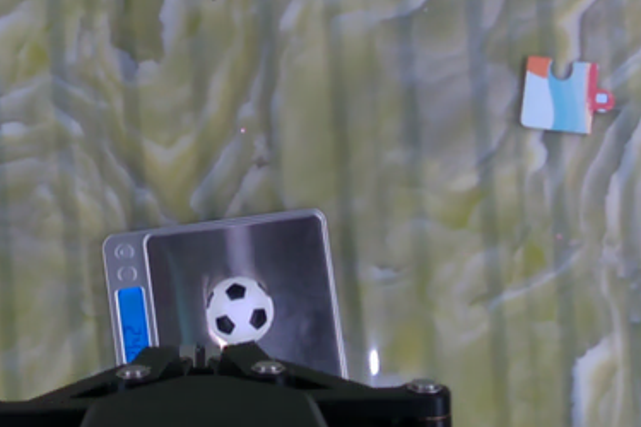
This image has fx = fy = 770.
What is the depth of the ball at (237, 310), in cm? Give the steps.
Actual size: about 3.7 cm
Endpoints: (205, 310), (272, 310)
Apparent size = 272 - 205 = 67 px
Distance from the camera = focal length * actual size / apparent size = 770 * 3.7 / 67 = 42.5 cm
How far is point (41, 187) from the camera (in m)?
0.444
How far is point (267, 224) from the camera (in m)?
0.429
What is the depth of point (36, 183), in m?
0.444
